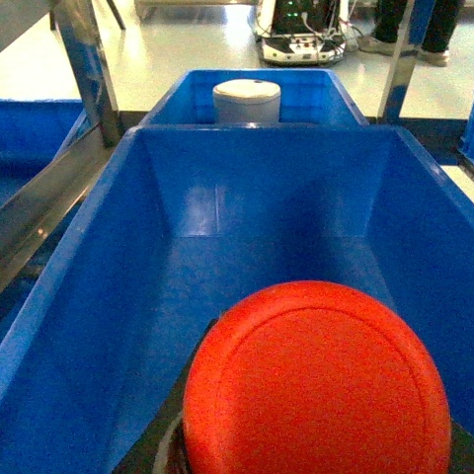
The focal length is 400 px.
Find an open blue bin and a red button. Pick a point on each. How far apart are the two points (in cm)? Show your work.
Open blue bin: at (99, 248), depth ≈ 35.2 cm
Red button: at (317, 379), depth ≈ 6.1 cm
Offset in the image plane ≈ 14.1 cm
Depth offset = 35.2 − 6.1 = 29.1 cm
Straight-line distance = √(offset in the image plane² + depth offset²) = √(14.1² + 29.1²) = 32.3 cm
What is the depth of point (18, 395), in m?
0.22
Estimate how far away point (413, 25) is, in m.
0.78
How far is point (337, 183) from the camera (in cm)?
55.5
